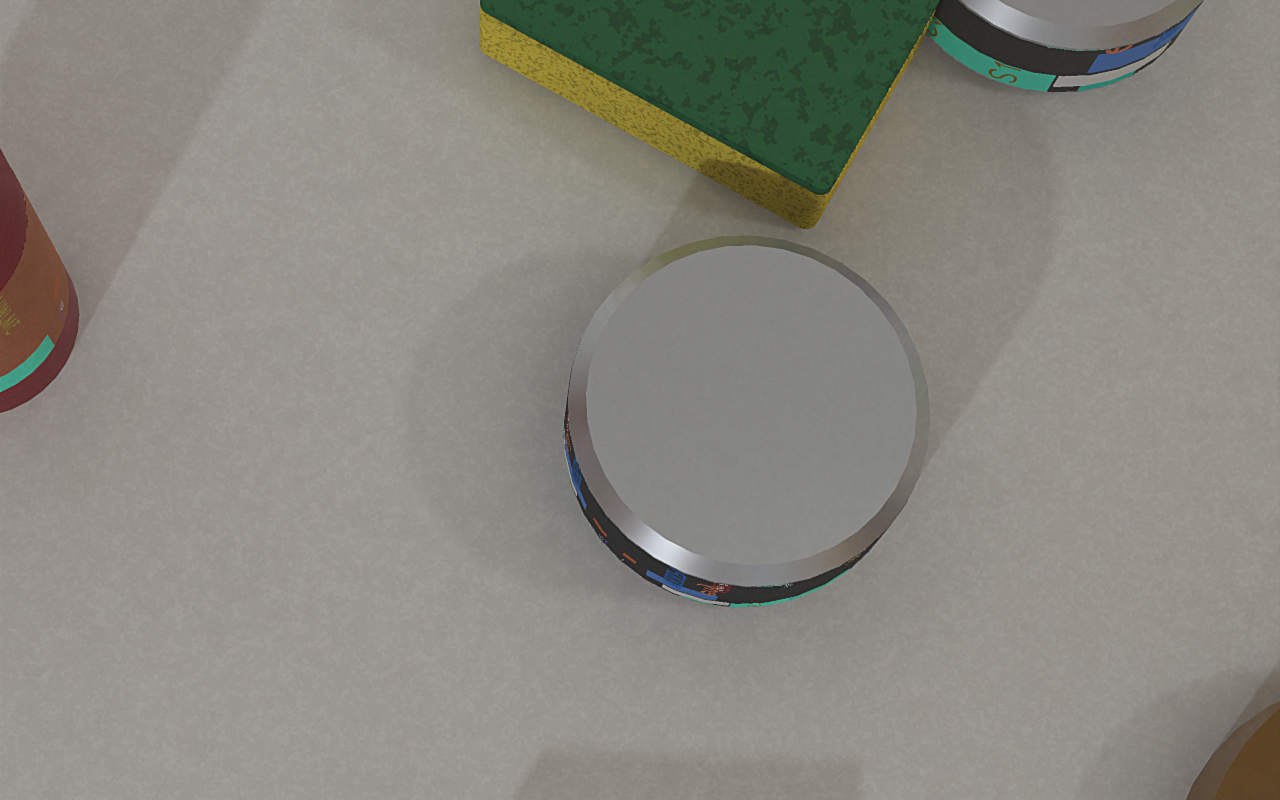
viewer distance to the spot at (93, 535) (cm) ... 52.0
estimated depth of the can at (744, 420) (cm) ... 50.3
camera depth of the spot at (849, 662) (cm) ... 52.5
the spot at (439, 603) depth estimate (cm) ... 52.2
direct distance the spot at (93, 535)–the spot at (849, 662) (cm) ... 18.3
